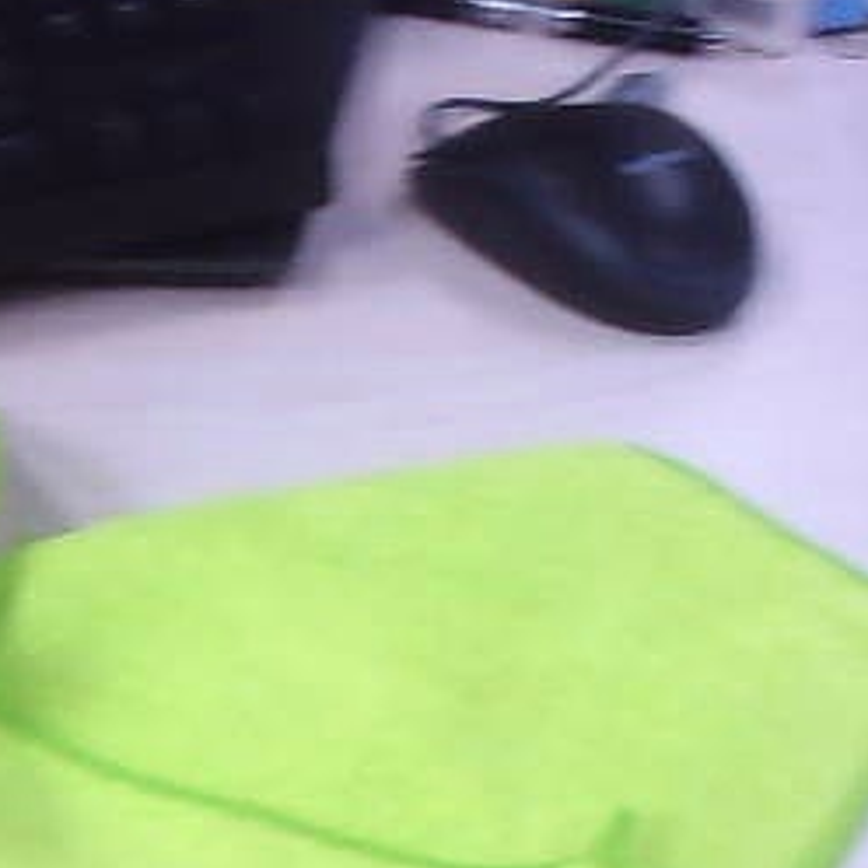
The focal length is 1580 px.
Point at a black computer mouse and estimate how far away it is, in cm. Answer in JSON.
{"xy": [603, 201], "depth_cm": 39.0}
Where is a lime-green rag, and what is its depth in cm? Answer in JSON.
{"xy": [372, 838], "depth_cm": 25.8}
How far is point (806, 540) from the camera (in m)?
0.320
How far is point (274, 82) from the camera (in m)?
0.426
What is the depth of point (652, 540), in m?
0.315
